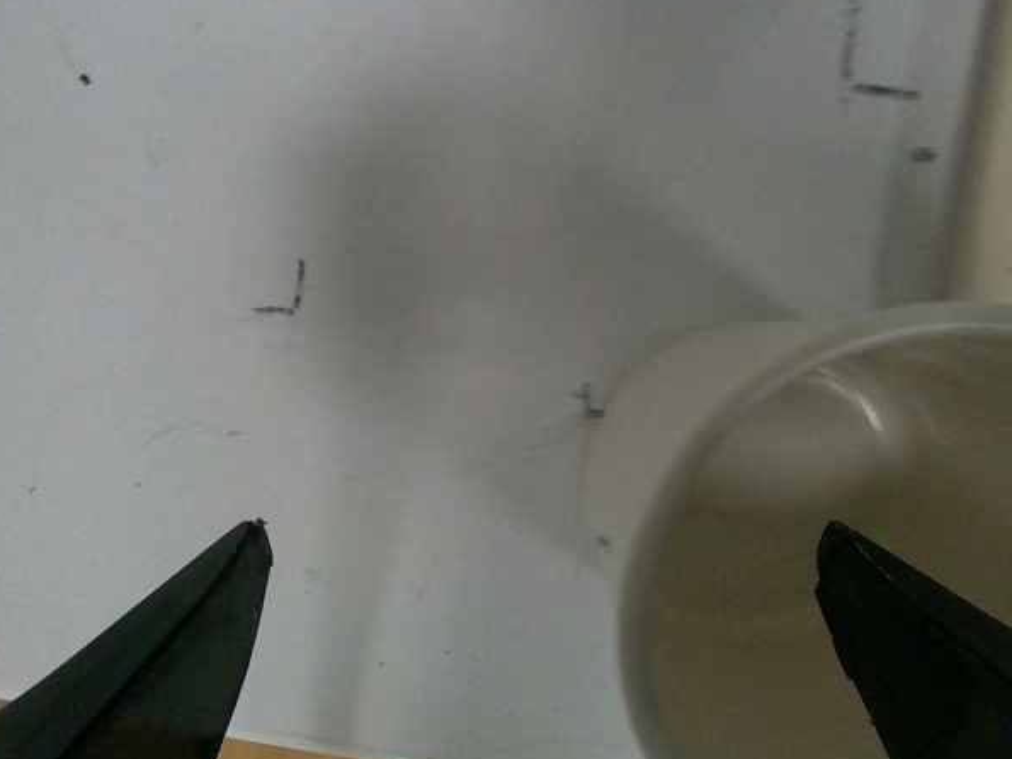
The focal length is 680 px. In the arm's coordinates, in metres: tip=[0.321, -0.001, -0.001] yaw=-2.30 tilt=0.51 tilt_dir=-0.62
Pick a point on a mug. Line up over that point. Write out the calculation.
Mug: at (808, 518)
Going straight down, the gripper lands at: (514, 449)
Gap right in the image: about 0.077 m
Gap up in the image: about -0.016 m
Image right, in the arm's axes = (cos(yaw), sin(yaw)) = (cos(-2.30), sin(-2.30)) = (-0.666, -0.746)
Image up, in the arm's axes = (-sin(yaw), cos(yaw)) = (0.746, -0.666)
Move = gap right * image right + gap up * image up = 0.077 * (-0.666, -0.746) + (-0.016) * (0.746, -0.666) = (-0.063, -0.047) m
Goal = tip + move = (0.321, -0.001) + (-0.063, -0.047) = (0.258, -0.048) m
Distance to move = sqrt((-0.063)^2 + (-0.047)^2) = 0.079 m
Lined up before moving (within 0.02 m)? 0.079 >= 0.02, so no
